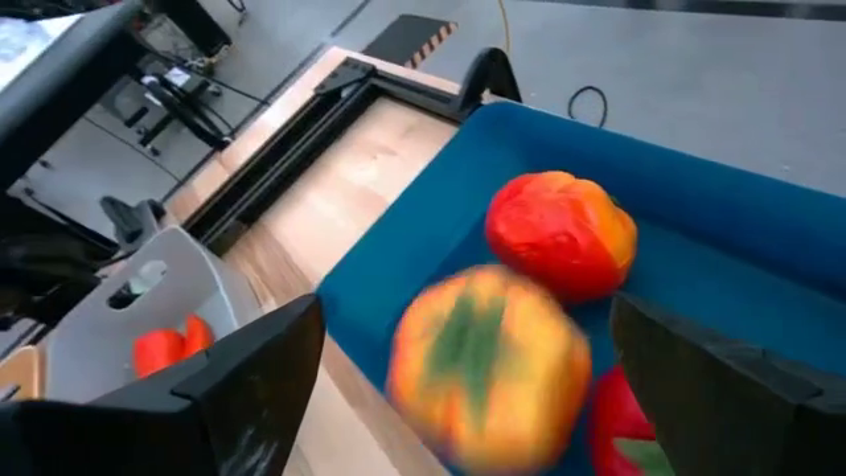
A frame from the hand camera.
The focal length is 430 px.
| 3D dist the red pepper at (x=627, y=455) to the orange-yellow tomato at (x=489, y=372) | 0.06 m |
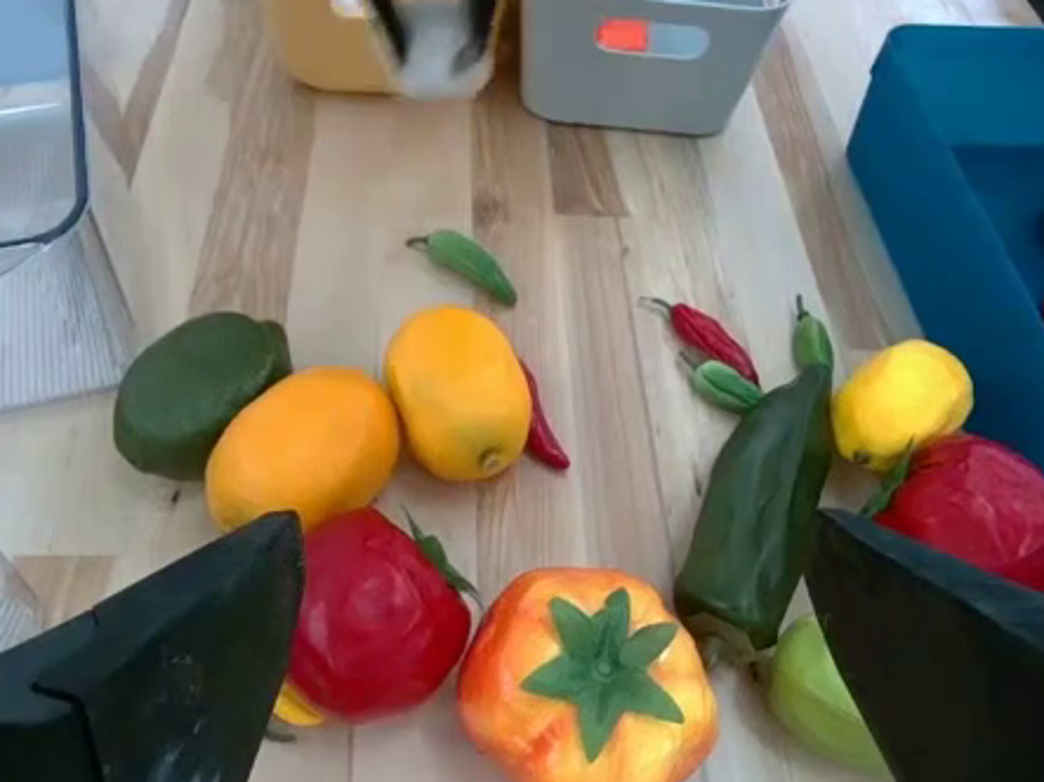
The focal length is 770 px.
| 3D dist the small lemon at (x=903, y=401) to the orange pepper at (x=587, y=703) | 0.18 m |
